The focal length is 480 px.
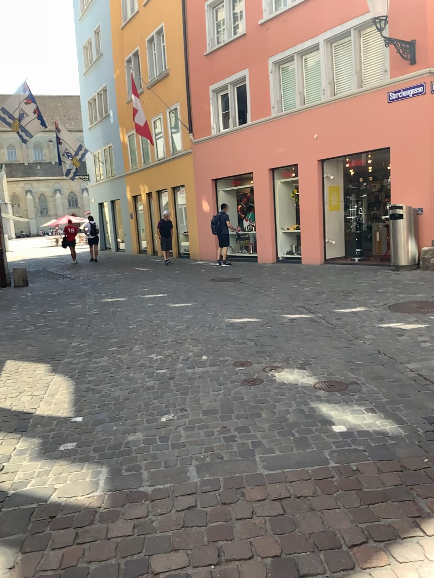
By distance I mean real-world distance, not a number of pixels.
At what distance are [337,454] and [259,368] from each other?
1.58 m

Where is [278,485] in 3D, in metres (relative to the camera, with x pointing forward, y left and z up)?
(2.31, -0.29, -0.95)

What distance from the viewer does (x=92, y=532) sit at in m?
2.06

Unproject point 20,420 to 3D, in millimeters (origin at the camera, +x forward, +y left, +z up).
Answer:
(3412, 1396, -938)

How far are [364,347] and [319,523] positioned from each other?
271cm

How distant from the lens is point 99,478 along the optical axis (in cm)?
250

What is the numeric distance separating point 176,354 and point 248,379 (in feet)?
3.67

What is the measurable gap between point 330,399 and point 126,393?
60.6 inches

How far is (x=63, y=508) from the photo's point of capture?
7.48ft

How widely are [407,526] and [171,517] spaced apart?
0.98 metres

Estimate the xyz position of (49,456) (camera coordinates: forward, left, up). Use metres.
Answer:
(2.83, 0.98, -0.99)

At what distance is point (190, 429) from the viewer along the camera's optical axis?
2.99m

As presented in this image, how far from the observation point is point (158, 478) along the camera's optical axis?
2.44m

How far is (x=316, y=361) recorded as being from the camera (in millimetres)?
4172

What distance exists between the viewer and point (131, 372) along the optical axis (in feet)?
14.0

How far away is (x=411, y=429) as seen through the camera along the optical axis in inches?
112

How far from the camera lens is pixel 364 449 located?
261cm
